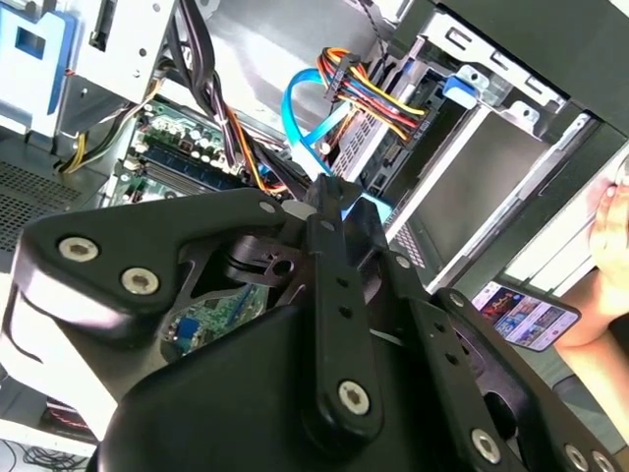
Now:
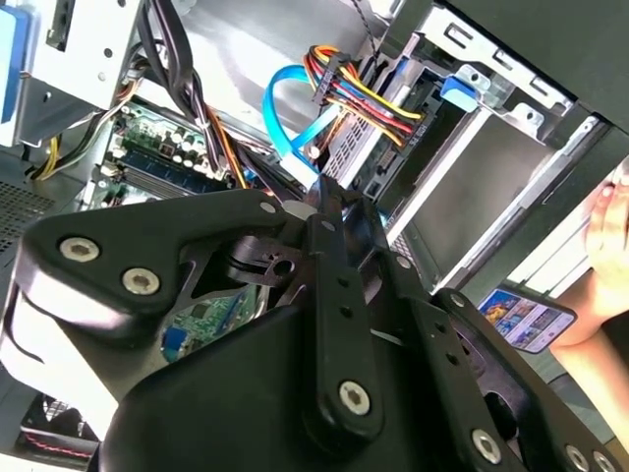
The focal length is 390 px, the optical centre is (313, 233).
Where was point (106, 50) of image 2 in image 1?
[141, 50]
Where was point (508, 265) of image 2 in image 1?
[507, 254]
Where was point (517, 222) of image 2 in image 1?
[515, 213]
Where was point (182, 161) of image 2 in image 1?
[200, 157]
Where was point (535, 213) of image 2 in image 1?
[531, 204]
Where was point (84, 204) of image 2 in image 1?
[106, 196]
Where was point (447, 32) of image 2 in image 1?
[448, 35]
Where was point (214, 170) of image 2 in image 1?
[230, 165]
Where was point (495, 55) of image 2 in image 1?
[493, 56]
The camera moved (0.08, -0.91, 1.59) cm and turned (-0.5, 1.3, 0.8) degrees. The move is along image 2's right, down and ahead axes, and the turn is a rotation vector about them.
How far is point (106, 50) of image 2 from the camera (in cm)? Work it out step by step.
Match in image 1: (141, 50)
Lens distortion: small
Corrected for the turn = (141, 50) rotated by (0.5, -1.3, -0.8) degrees = (127, 46)
Parallax in x = 127 - 106 = 21 px
Pixels from centre = 127 - 313 = -186 px
Depth = (focal length · move right - pixels from centre · move ahead) / parallax = (390 · 0.08 - (-186) · 1.59) / 21 = (31.2 - (-295.74)) / 21 = 326.94 / 21 = 15.6 cm
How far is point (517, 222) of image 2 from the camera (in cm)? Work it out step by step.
Match in image 1: (515, 213)
Lens distortion: small
Corrected for the turn = (515, 213) rotated by (0.5, -1.3, -0.8) degrees = (504, 207)
Parallax in y = 207 - 222 = -15 px
Pixels from centre = 207 - 233 = -26 px
Depth = (focal length · move down - pixels from centre · move ahead) / parallax = (390 · (-0.91) - (-26) · 1.59) / (-15) = (-354.9 - (-41.34)) / (-15) = -313.56 / (-15) = 20.9 cm
